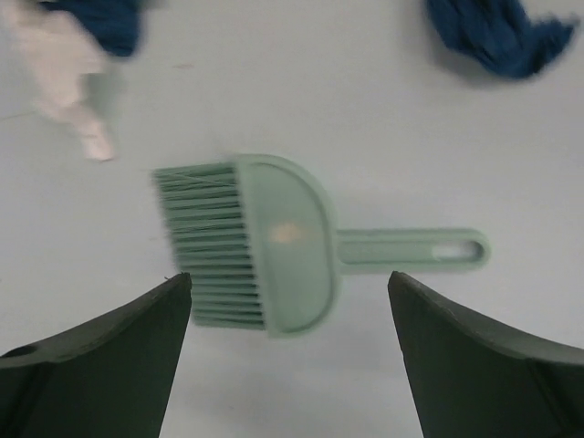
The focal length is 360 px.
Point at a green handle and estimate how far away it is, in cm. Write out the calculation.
Position in the image: (376, 251)
Edges: (338, 252), (489, 250)
Span in the image = sqrt((489 - 338)**2 + (252 - 250)**2) = 151 px
Physical span ~ 8.1 cm
Depth = focal length * physical span / span in the image = 360 * 8.1 / 151 = 19.3 cm
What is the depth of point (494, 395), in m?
0.071
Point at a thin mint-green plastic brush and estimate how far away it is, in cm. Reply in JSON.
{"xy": [260, 246], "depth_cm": 22.7}
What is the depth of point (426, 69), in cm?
16.6
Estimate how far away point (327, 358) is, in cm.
24.2
